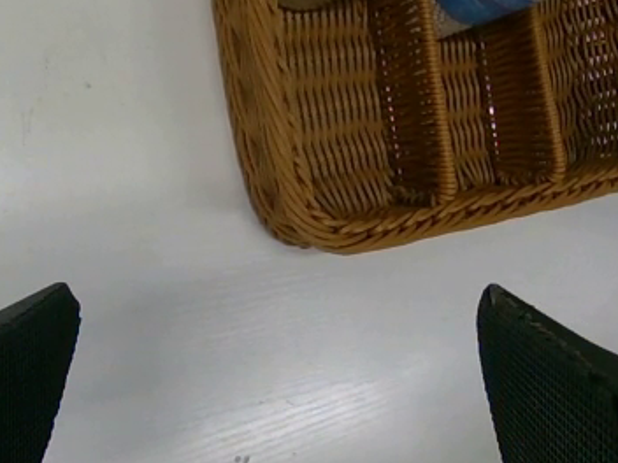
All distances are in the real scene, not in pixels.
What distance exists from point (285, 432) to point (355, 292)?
0.297ft

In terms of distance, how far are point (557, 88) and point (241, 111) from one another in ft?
0.845

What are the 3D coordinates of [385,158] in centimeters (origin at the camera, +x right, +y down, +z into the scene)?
(4.6, -4.4, 41.7)

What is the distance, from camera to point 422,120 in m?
0.387

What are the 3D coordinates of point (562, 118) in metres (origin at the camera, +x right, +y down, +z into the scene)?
(0.182, -0.082, 0.495)

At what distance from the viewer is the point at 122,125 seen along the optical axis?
1.122ft

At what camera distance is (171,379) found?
1.164ft

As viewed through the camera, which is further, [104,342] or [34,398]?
[104,342]

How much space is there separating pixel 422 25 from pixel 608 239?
26.7cm

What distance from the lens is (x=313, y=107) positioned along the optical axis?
1.283 feet

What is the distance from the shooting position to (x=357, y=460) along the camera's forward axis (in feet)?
1.359

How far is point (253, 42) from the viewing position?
32.2cm

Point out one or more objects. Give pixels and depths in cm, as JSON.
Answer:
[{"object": "tray", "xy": [441, 141], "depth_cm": 37.2}]

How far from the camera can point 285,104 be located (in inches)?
12.68

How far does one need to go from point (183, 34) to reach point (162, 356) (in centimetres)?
16.8

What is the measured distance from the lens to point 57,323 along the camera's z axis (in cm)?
13.6

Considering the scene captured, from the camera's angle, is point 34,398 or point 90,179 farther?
point 90,179

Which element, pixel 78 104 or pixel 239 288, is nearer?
pixel 78 104
